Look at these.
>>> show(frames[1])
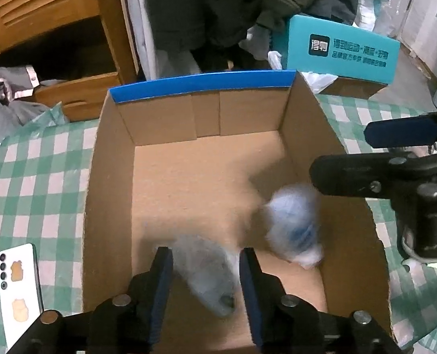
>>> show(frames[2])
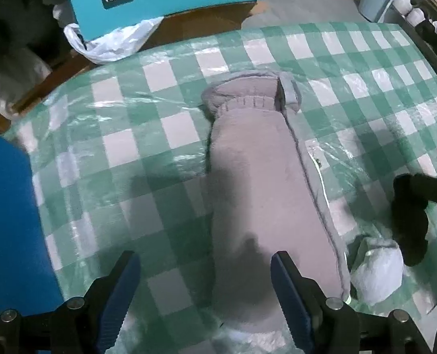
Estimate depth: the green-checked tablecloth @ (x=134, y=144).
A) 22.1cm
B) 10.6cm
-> A
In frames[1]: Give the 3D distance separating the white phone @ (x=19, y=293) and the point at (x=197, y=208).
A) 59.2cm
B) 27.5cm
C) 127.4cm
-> B
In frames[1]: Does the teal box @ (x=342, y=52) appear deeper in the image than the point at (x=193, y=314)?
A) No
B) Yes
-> B
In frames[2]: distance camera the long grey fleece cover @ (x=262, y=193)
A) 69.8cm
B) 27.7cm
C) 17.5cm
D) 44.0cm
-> C
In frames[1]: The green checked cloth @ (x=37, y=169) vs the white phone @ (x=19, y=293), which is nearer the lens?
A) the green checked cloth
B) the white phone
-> B
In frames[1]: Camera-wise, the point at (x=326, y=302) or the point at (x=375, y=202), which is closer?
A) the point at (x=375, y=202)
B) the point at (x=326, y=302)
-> B
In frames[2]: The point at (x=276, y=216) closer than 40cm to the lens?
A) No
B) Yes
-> B
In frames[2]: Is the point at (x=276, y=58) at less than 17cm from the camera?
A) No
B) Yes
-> A
